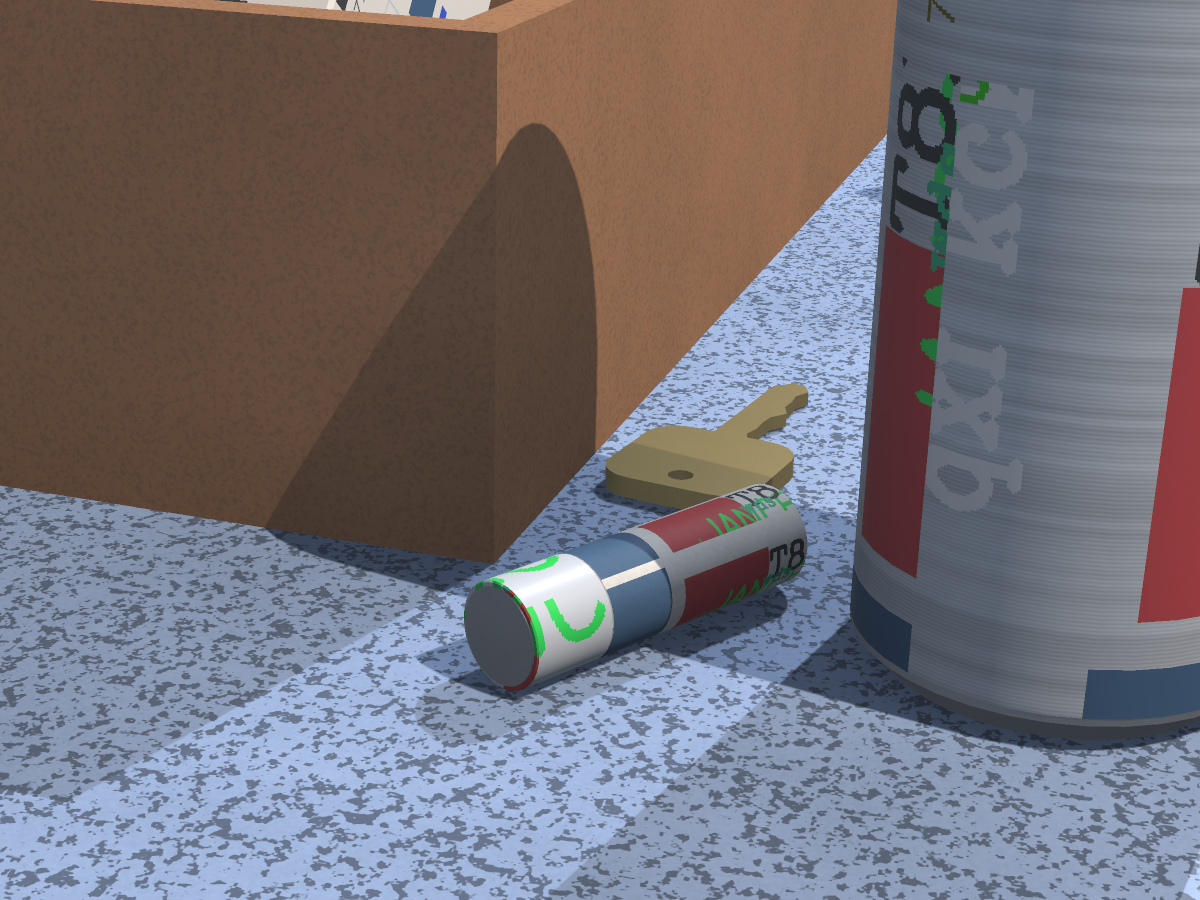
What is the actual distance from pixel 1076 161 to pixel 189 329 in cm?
13.3

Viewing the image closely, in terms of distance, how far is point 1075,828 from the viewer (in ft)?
0.728

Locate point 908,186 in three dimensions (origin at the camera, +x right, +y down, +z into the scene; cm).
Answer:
(3.6, -3.0, 23.0)

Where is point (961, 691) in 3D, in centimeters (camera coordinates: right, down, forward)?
(4.3, 2.9, 24.0)

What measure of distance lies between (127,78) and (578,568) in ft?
0.311

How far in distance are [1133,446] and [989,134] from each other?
0.038 meters

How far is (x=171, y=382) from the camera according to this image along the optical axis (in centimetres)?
29.0

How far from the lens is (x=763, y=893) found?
0.209 metres

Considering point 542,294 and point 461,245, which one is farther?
point 542,294

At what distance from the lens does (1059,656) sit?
233mm

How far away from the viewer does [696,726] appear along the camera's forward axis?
0.241 metres

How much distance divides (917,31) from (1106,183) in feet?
0.094

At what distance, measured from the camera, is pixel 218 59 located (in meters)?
0.270

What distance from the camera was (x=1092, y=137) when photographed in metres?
0.212

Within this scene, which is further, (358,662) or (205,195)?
(205,195)

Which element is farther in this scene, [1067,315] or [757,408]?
[757,408]

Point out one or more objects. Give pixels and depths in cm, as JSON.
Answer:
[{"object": "key", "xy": [708, 455], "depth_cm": 31.6}]

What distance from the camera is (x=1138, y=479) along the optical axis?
22.4 centimetres
